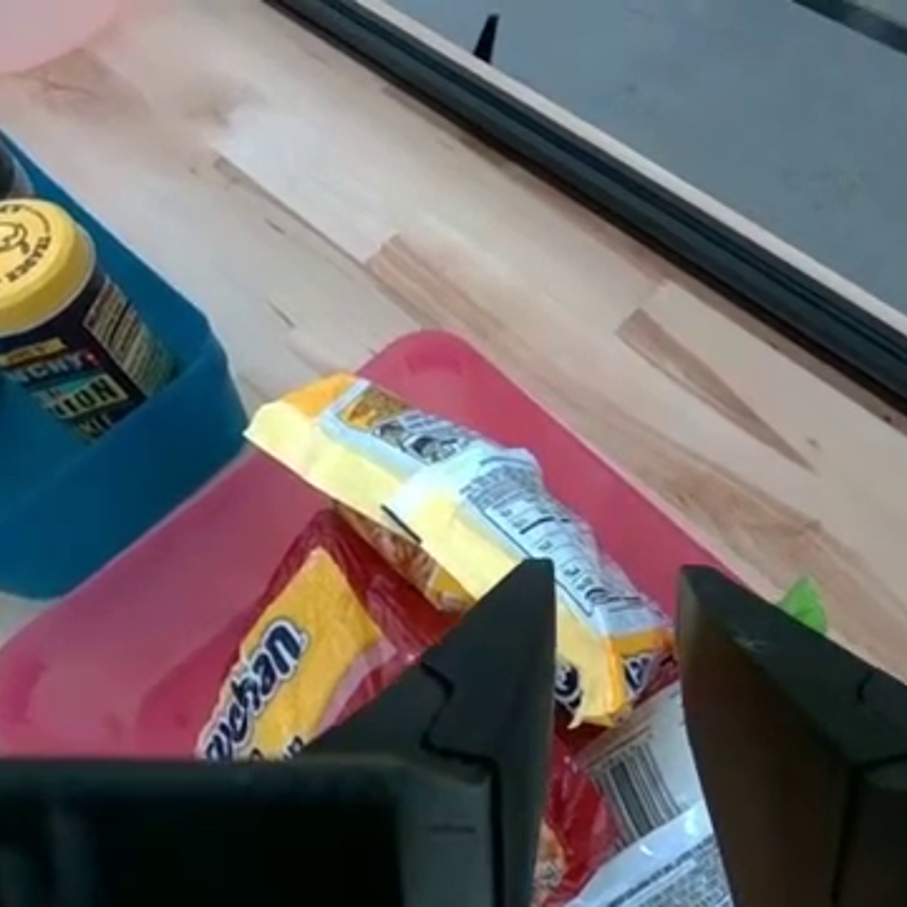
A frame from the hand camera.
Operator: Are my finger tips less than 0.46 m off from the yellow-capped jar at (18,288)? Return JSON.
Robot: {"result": true}
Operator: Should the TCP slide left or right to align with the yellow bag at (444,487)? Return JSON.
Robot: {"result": "left"}
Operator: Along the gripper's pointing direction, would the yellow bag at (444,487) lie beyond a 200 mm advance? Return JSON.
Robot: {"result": false}
